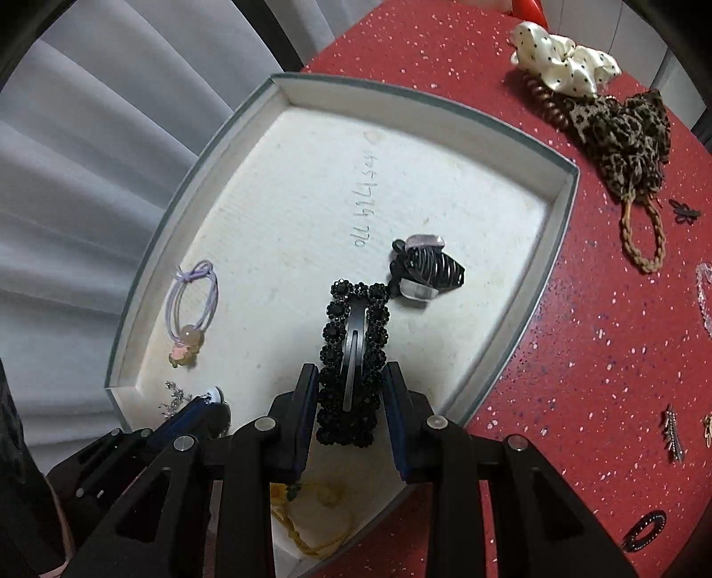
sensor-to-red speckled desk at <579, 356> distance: 0.102 meters.
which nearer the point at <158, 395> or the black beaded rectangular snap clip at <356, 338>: The black beaded rectangular snap clip at <356, 338>.
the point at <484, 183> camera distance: 0.125 meters.
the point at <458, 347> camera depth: 0.120 meters.
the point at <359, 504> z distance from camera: 0.120 meters.
